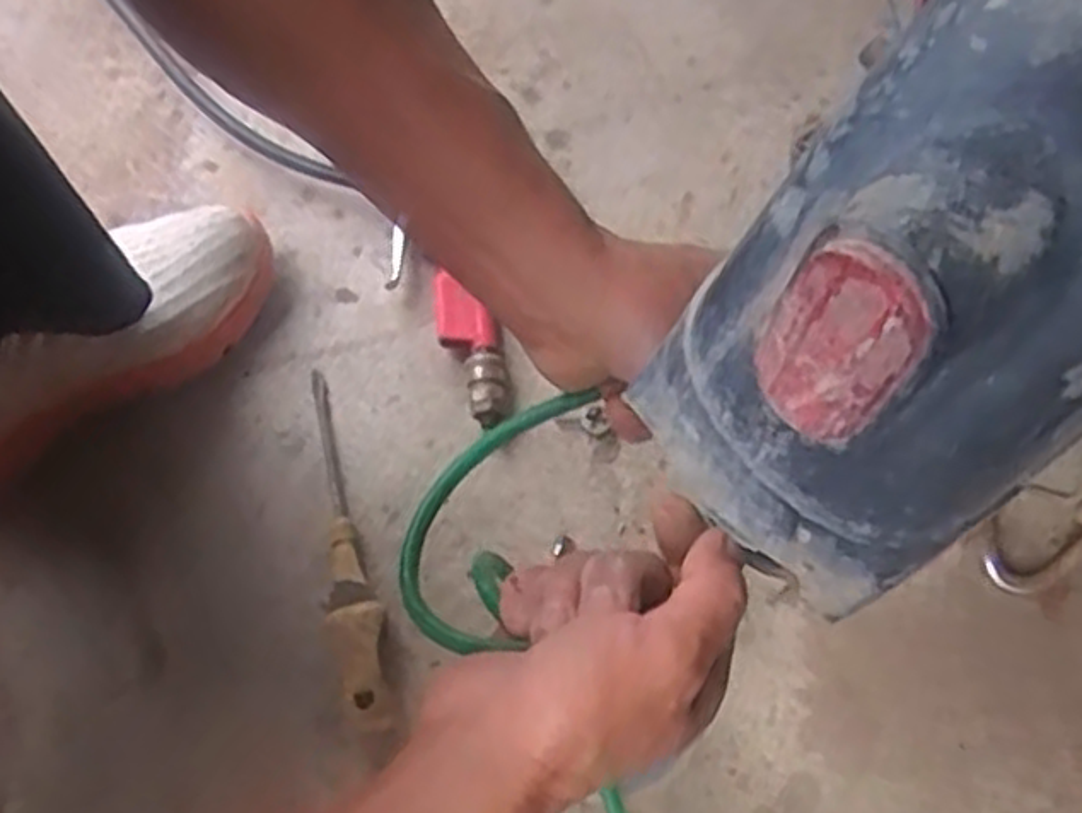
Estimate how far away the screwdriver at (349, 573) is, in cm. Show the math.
Edge pixels: (326, 381), (351, 714)
Physical size across the line of sight ≈ 18.7 cm
Size in the image = sqrt((351 - 326)^2 + (714 - 381)^2) = 334 px
Focal length ≈ 1090 px
Distance = focal length * physical size / size in the image = 1090 * 18.7 / 334 = 61.0 cm
